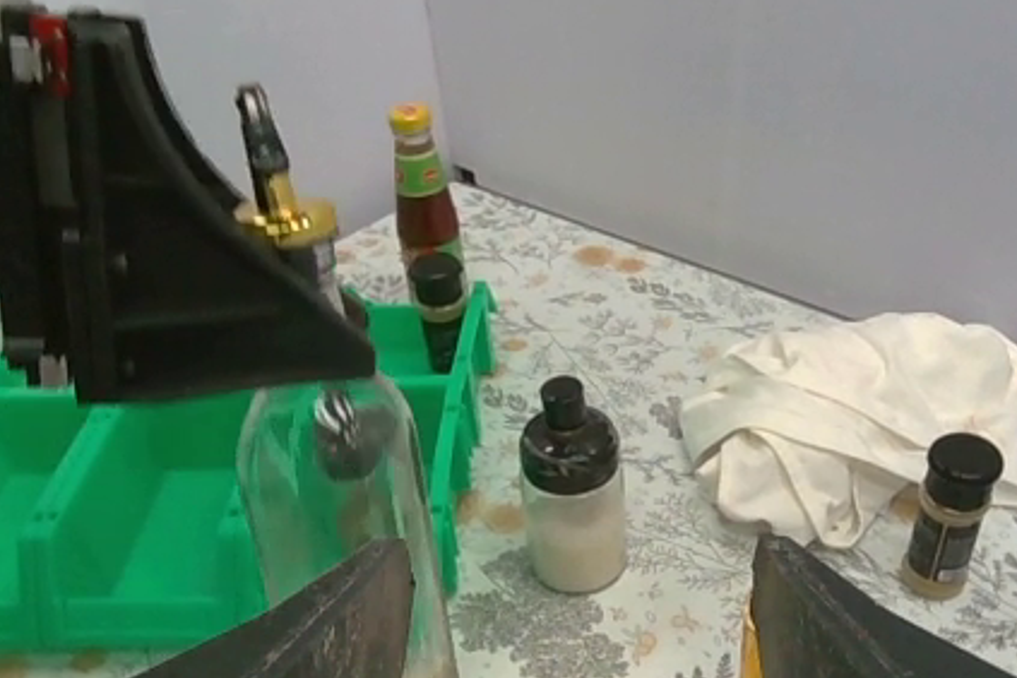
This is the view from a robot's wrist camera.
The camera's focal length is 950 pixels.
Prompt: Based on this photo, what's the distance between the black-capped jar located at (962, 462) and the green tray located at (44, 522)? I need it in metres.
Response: Just about 0.534 m.

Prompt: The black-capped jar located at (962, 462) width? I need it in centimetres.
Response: I'd say 3.4 cm.

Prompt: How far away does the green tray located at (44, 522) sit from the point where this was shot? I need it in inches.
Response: 21.9 in from the camera.

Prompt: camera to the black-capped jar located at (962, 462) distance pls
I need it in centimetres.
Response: Approximately 52.8 cm.

